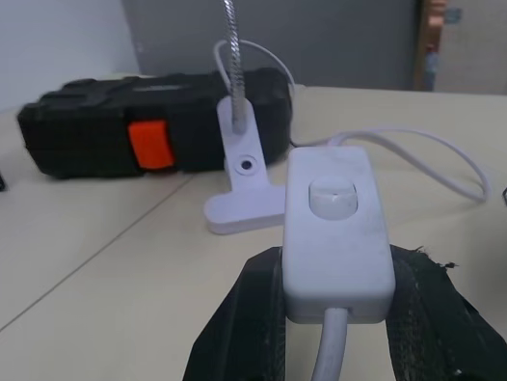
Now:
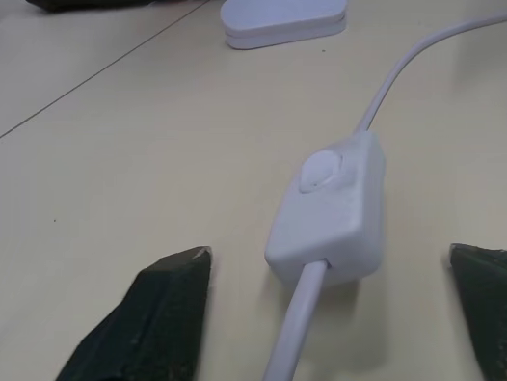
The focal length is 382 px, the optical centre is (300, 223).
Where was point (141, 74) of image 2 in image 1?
[135, 255]
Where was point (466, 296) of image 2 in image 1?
on the gripper
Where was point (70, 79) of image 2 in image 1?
[74, 256]
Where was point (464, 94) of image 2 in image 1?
hidden
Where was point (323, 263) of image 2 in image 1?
moved
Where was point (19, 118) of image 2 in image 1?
[29, 297]
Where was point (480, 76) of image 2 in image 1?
hidden
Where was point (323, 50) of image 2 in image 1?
hidden
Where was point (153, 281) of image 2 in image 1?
on the gripper
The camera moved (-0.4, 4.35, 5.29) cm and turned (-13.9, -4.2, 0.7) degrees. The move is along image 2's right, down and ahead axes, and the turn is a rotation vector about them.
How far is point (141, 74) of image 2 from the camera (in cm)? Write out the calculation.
Match in image 1: (135, 255)
Lens distortion: small
Corrected for the turn = (135, 255) rotated by (13.9, 4.2, -0.7) degrees = (166, 164)
Parallax in y = 164 − 74 = 90 px
Pixels from centre = 164 − 223 = -59 px
Depth = (focal length × move down − pixels from centre × move ahead) ÷ parallax = (382 × 4.35 − (-59) × 5.29) ÷ 90 = (1661.7 − (-312.11)) ÷ 90 = 1973.81 ÷ 90 = 21.9 cm
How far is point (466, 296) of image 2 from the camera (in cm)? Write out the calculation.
Match in image 1: it moves with the camera, so can't triangulate
Estimated depth ≈ 9.5 cm
